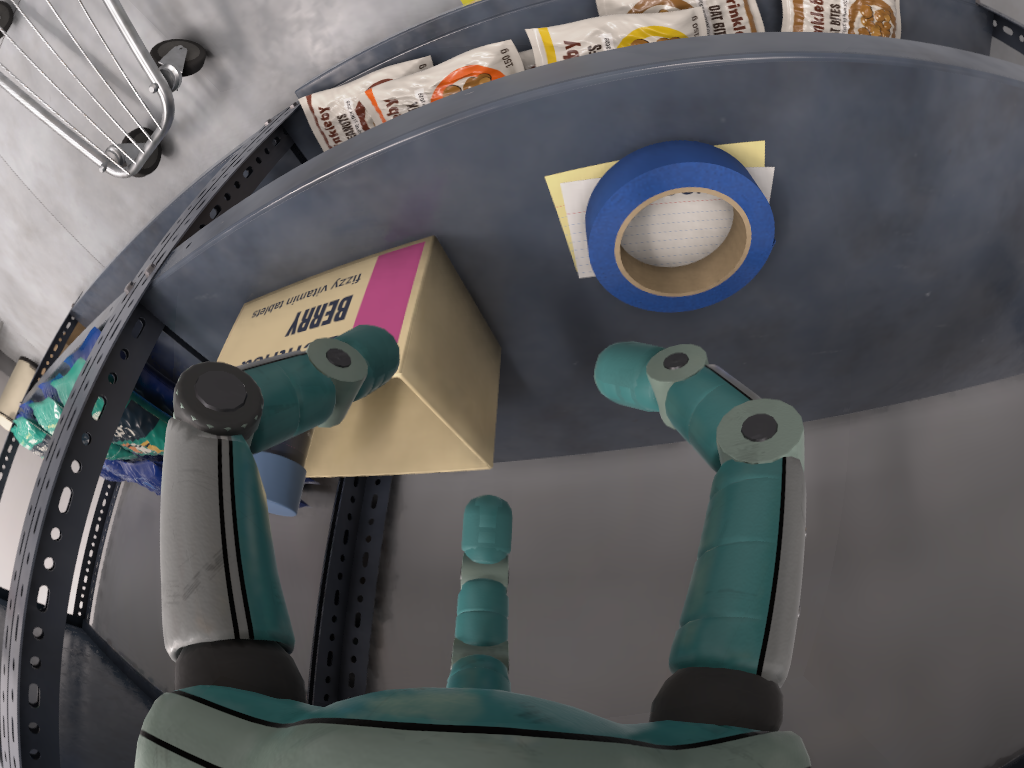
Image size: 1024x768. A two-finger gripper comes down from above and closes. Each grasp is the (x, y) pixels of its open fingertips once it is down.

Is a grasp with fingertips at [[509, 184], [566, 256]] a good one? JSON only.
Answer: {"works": false, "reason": "misses"}

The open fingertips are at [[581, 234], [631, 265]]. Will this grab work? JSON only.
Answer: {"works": false, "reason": "finger_hits_object"}

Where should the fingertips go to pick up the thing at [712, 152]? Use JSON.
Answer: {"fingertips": [[577, 261], [638, 239]]}

